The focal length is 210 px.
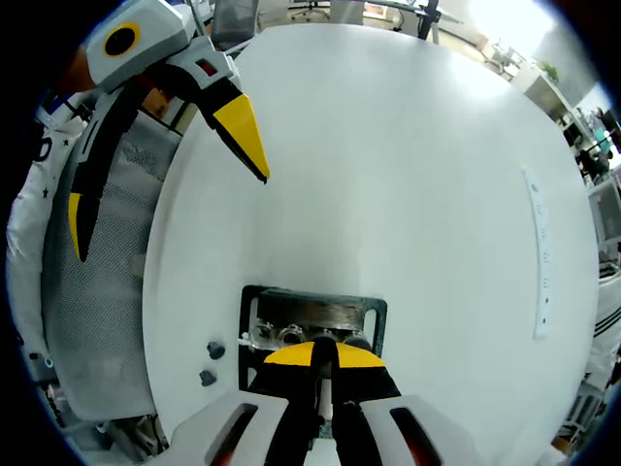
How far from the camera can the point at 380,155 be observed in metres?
0.21

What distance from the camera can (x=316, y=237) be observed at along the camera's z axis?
199mm

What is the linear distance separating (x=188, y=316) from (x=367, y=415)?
21.4 centimetres

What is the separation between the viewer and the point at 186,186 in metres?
0.21

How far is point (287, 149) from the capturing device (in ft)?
0.71

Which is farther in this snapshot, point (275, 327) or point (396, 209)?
point (396, 209)

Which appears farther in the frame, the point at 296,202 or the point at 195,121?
the point at 195,121

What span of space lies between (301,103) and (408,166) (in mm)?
165

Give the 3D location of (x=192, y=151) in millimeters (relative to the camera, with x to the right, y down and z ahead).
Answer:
(-174, -131, 225)

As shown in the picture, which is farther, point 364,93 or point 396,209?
point 364,93

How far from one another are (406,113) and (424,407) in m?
0.31

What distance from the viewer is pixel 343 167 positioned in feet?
0.69

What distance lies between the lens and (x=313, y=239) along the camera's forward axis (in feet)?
0.65

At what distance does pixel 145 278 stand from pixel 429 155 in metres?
0.40

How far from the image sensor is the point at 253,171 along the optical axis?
99mm

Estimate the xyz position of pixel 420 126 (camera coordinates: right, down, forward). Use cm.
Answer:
(13.9, -16.4, 22.3)

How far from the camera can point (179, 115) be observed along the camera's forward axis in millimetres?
1111
